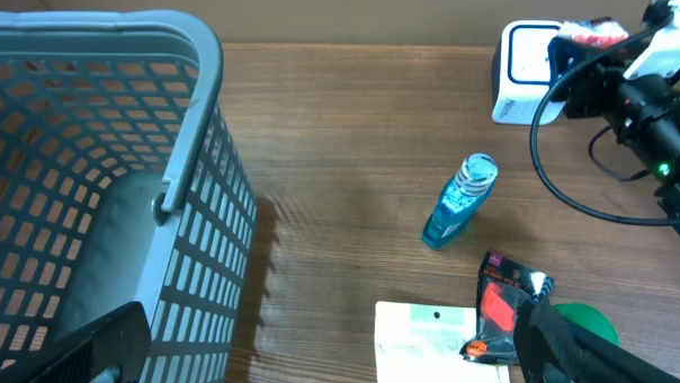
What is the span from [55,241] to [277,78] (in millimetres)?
400

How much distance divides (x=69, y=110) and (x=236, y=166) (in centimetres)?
21.3

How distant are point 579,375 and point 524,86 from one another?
0.502 metres

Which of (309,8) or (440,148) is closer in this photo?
(440,148)

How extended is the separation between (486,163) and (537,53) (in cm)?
27.2

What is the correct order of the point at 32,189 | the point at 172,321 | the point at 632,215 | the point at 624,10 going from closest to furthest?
the point at 172,321 < the point at 32,189 < the point at 632,215 < the point at 624,10

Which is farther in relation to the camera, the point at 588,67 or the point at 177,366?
the point at 588,67

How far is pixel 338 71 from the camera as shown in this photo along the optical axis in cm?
61.5

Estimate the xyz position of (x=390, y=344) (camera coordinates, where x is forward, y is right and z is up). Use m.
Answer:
(0.407, 0.056, -0.170)

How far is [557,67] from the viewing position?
42.5cm

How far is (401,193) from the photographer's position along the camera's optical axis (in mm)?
516

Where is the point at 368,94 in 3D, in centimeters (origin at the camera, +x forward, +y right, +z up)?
(59.1, 4.6, 15.7)

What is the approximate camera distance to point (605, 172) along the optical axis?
0.501 meters

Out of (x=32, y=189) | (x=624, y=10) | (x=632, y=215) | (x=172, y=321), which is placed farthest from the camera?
(x=624, y=10)

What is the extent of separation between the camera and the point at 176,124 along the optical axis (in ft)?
1.345

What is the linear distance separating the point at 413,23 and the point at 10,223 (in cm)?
61.4

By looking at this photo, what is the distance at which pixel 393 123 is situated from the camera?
1.849ft

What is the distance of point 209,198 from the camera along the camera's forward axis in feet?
0.999

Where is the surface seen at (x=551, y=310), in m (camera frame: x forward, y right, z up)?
(0.085, 0.049, -0.028)

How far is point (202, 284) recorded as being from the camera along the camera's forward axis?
306 millimetres

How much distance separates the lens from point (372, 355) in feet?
1.426

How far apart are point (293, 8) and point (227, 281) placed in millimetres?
449

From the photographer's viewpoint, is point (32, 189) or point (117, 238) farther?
point (117, 238)
